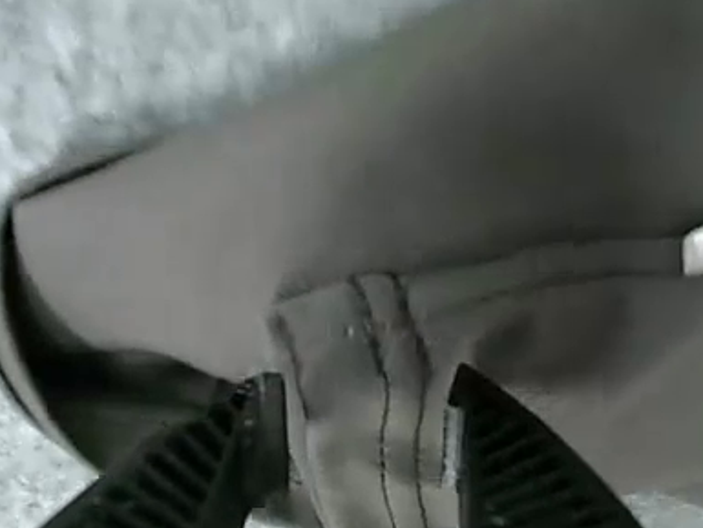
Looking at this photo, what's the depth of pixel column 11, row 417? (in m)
around 0.172 m
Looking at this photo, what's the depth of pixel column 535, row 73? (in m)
around 0.123 m
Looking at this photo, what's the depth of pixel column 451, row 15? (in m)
around 0.122 m
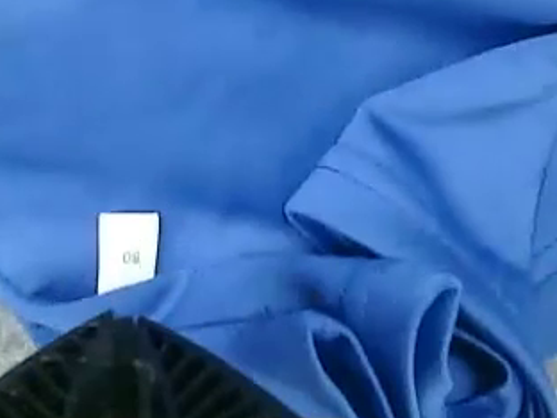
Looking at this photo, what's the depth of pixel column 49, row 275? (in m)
around 0.196 m
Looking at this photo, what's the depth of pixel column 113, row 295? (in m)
around 0.194 m
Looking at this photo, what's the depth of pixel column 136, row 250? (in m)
around 0.196 m
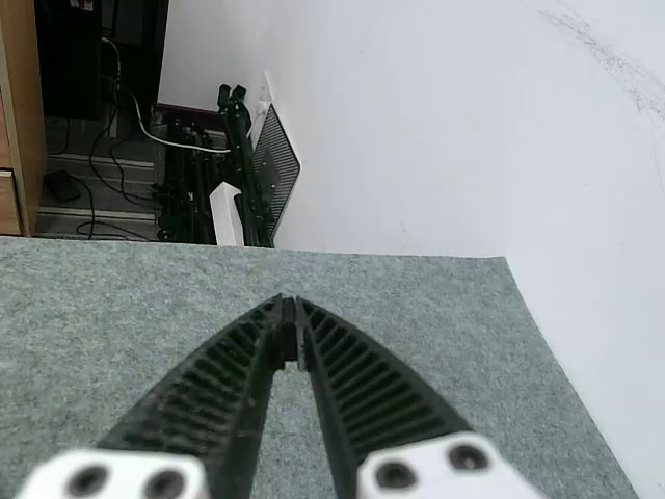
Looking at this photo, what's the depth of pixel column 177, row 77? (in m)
around 1.303 m
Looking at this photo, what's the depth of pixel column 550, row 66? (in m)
around 0.438 m
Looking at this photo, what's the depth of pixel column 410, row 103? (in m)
around 0.629 m
